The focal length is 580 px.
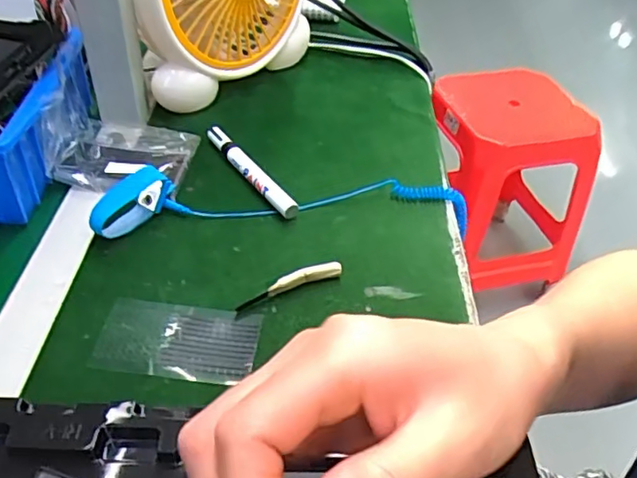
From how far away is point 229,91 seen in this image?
2.023ft

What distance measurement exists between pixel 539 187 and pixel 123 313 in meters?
1.382

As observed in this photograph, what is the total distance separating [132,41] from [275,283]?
0.282 m

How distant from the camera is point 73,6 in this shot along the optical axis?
511mm

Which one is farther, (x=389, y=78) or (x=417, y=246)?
(x=389, y=78)

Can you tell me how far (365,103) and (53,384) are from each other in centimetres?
42.2

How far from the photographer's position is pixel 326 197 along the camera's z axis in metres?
0.506

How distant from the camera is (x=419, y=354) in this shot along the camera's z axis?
0.577ft

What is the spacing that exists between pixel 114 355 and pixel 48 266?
10.9cm

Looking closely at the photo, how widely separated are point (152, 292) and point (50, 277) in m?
0.080

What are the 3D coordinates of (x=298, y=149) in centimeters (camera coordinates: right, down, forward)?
(-2.0, -8.6, 55.5)

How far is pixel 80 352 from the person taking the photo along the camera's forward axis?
0.379m

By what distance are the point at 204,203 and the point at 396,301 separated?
0.620ft

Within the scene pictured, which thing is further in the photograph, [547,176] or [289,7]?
[547,176]

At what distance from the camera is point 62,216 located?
0.478 metres

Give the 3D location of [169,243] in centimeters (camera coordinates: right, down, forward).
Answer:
(-11.9, 0.4, 45.9)

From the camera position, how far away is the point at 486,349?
0.194m

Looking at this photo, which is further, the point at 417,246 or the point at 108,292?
the point at 417,246

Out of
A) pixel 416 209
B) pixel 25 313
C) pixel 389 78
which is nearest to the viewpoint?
pixel 25 313

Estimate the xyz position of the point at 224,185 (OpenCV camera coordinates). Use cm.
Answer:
(-8.5, -4.8, 51.7)

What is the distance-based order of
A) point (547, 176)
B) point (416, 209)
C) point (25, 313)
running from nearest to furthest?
point (25, 313), point (416, 209), point (547, 176)

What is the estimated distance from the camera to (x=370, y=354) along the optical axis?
0.171 meters

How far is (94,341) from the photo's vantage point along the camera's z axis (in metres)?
0.386
